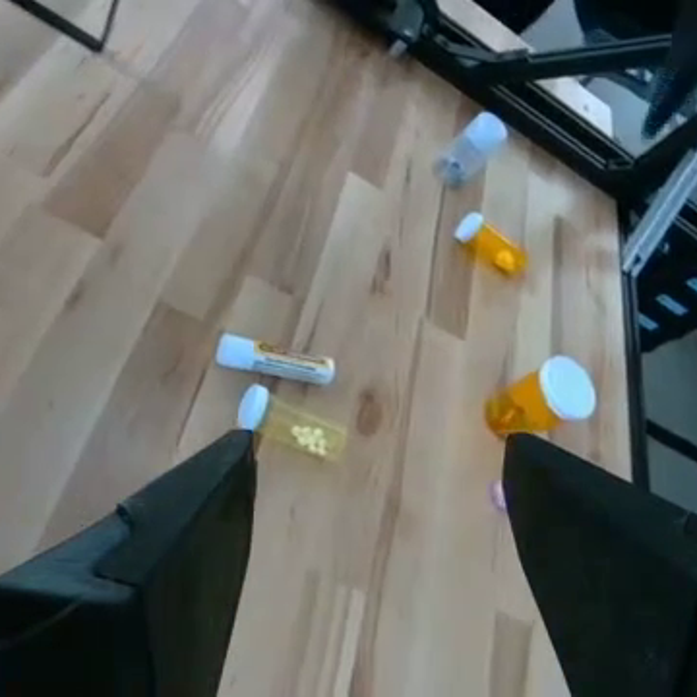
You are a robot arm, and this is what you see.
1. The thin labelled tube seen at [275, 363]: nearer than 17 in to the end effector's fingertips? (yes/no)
Yes
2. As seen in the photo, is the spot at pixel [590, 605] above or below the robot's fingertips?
Below
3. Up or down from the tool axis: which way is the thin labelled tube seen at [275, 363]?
Down
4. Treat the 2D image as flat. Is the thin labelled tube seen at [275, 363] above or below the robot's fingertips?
Above
